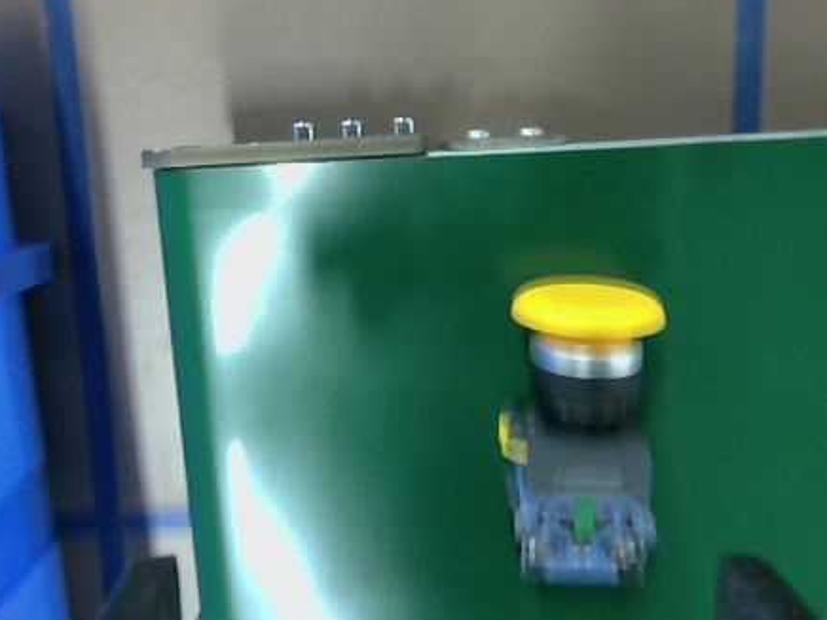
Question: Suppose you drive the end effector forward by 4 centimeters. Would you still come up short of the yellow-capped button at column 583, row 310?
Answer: yes

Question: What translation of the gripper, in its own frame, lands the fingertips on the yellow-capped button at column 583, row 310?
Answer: right: 4.1 centimeters, up: 3.3 centimeters, forward: 9.0 centimeters

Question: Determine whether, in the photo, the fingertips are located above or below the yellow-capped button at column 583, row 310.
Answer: below

